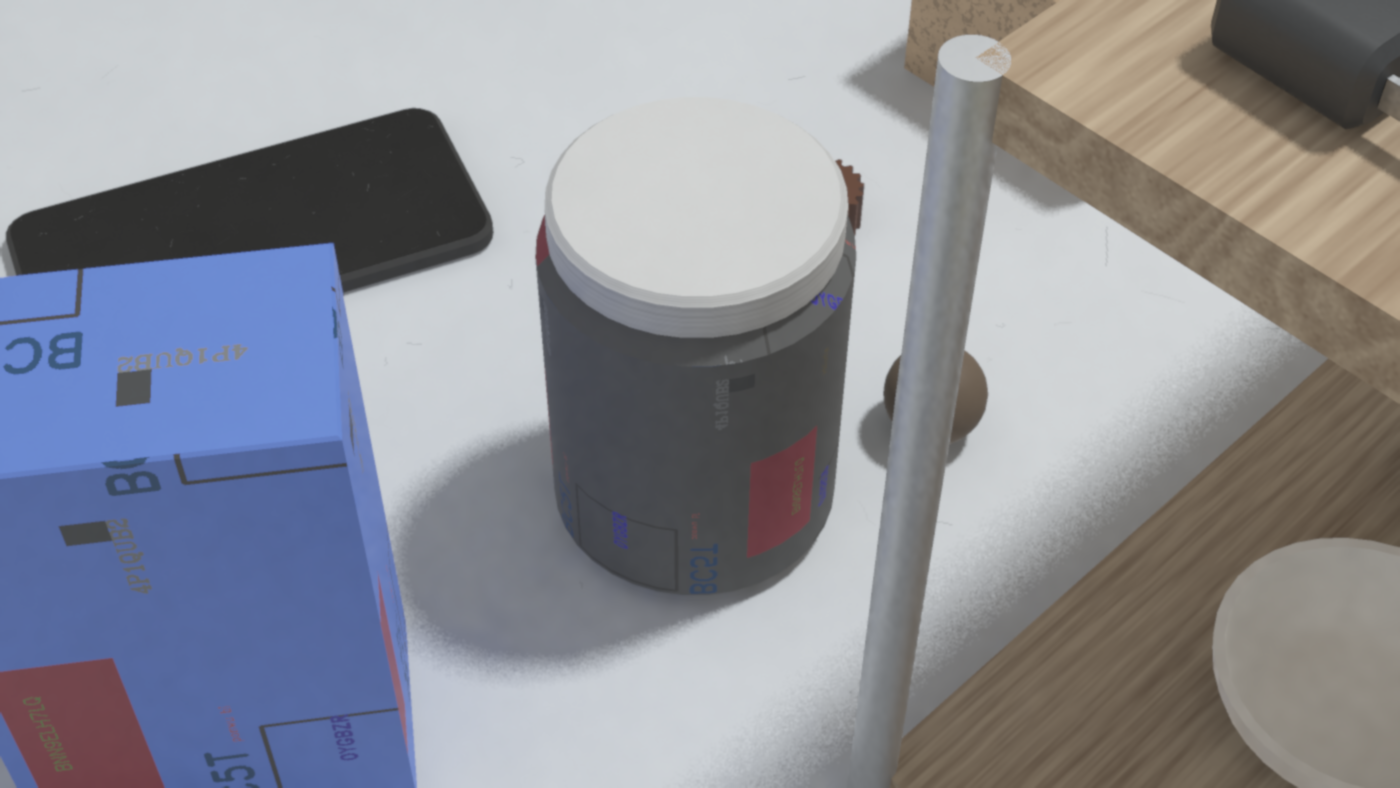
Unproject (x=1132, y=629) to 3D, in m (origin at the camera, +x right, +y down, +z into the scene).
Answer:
(0.122, 0.066, 0.551)

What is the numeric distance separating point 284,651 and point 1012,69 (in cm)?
23.2

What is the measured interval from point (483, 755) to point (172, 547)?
14.0 cm

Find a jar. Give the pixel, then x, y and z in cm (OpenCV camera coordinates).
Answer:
[695, 341], at (-0.1, -1.3, 49.3)

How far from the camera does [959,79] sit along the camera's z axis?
1.104 ft

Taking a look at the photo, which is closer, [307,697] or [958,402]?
[307,697]

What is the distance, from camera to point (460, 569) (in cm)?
58.2

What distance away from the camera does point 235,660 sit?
0.466 m

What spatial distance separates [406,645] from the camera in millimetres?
558

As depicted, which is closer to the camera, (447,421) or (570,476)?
(570,476)

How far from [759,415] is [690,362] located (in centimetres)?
3.0

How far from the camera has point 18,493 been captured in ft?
1.343

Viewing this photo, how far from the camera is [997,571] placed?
583mm

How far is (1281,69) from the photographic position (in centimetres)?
32.8

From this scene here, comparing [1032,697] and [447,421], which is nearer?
[1032,697]

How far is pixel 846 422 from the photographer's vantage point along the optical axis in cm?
62.0

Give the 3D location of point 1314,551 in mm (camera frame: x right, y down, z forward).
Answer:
(168, 43, 535)

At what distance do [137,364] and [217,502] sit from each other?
3.5cm
